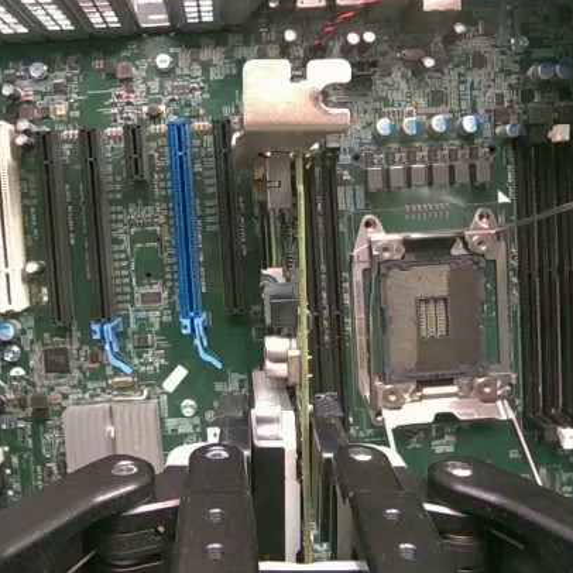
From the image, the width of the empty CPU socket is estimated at 77 millimetres.
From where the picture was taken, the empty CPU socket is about 268 millimetres away.
